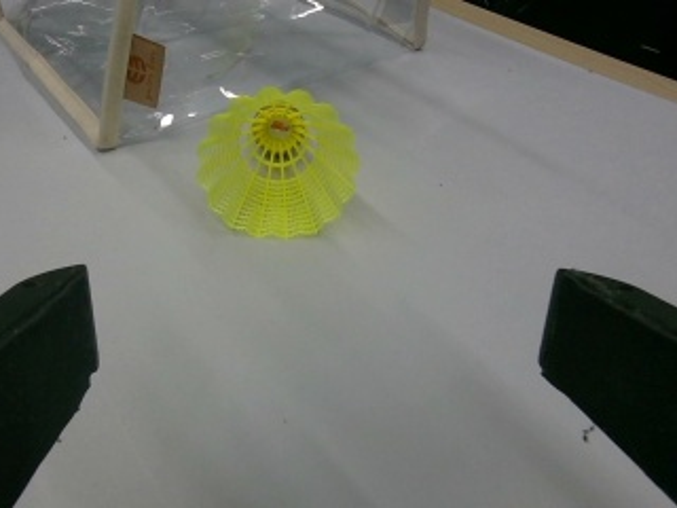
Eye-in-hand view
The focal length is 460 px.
Operator: Thinking about their actual sizes, which is smaller, the shuttlecock or the small tan label?
Robot: The small tan label
Operator: To reach the shuttlecock, which way would the small tan label need to slide across the image, right or left?
Robot: Right
Operator: To get the shuttlecock to the small tan label, which way does it have to go in the frame: down or up?
Robot: Up
